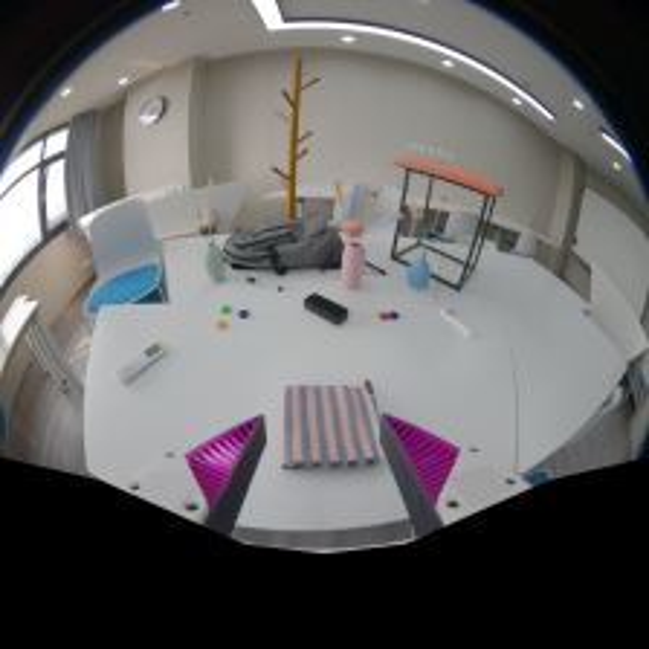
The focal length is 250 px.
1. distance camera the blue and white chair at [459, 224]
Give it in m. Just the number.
2.247
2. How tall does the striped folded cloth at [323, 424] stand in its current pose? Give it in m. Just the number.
0.025
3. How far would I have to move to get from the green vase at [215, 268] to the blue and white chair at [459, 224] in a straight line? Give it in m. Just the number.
2.445
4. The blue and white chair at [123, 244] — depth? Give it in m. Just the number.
0.966
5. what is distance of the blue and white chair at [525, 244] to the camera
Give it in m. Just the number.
2.371
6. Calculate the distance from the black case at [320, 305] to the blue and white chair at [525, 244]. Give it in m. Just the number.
3.248
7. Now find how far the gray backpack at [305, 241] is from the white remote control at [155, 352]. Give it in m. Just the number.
0.625
